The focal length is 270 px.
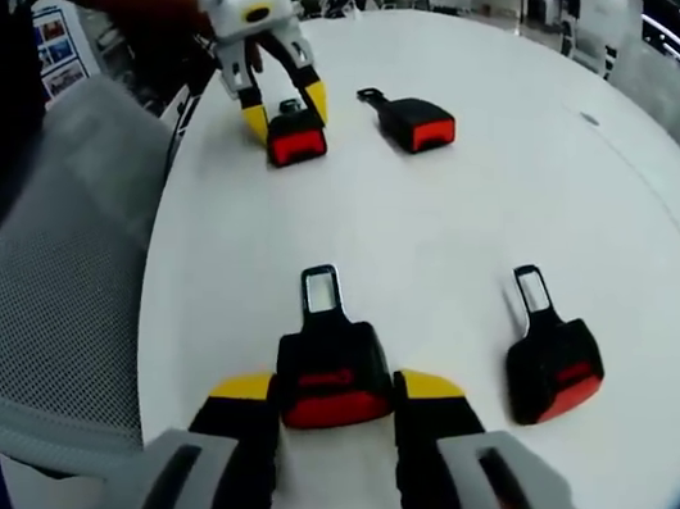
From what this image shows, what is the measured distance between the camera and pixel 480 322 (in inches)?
5.18

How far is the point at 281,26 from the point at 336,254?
241 millimetres

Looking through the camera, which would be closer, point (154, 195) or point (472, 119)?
point (472, 119)

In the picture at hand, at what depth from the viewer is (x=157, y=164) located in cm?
28.7

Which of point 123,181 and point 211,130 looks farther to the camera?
point 211,130

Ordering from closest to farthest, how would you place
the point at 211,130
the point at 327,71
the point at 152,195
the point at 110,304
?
the point at 110,304 < the point at 152,195 < the point at 211,130 < the point at 327,71

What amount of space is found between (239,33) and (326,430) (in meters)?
0.314

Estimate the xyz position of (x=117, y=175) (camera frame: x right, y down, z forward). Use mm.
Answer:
(-249, -91, 220)

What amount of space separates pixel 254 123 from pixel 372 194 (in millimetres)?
142

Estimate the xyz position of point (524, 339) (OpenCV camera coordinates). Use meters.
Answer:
(0.092, 0.042, 0.108)

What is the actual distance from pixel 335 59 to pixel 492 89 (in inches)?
11.92

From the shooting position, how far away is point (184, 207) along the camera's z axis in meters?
0.228

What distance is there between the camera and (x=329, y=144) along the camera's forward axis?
244 mm

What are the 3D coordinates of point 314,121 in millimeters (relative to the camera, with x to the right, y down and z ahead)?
(-22, -121, 224)

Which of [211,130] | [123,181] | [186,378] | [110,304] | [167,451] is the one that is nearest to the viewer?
[167,451]

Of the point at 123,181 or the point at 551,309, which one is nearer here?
the point at 551,309

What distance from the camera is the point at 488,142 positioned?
0.218 meters

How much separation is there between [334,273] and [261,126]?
0.175 m

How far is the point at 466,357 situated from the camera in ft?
0.403

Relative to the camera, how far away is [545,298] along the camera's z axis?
0.130m

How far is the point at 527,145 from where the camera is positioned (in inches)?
8.34

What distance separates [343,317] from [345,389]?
0.041m

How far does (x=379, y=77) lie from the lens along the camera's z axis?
0.339 metres
